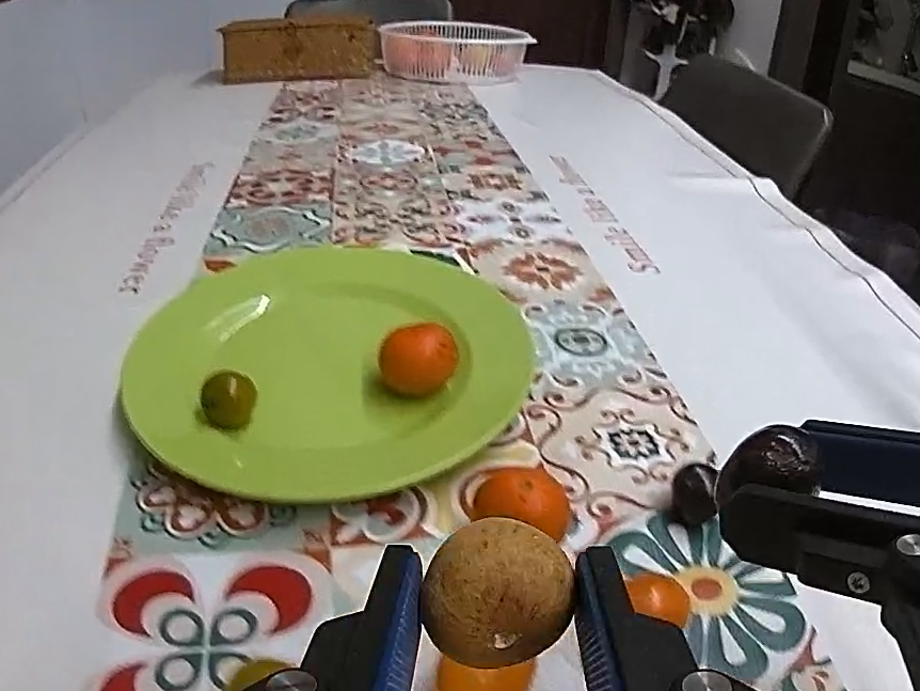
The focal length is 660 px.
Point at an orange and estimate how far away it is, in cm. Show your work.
Position in the image: (417, 359)
Edges: (379, 360), (459, 360)
Span in pixels = 459 - 379 = 80 px
Real span ≈ 3.9 cm
Distance = focal length · real span / span in pixels = 660 · 3.9 / 80 = 32.2 cm
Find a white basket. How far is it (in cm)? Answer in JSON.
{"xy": [458, 49], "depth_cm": 94.0}
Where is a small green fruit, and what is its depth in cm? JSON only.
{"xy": [228, 399], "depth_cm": 28.9}
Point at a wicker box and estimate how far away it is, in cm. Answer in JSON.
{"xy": [298, 49], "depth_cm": 92.2}
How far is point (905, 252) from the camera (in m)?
2.00
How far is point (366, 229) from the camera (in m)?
0.50
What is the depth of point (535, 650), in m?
0.11
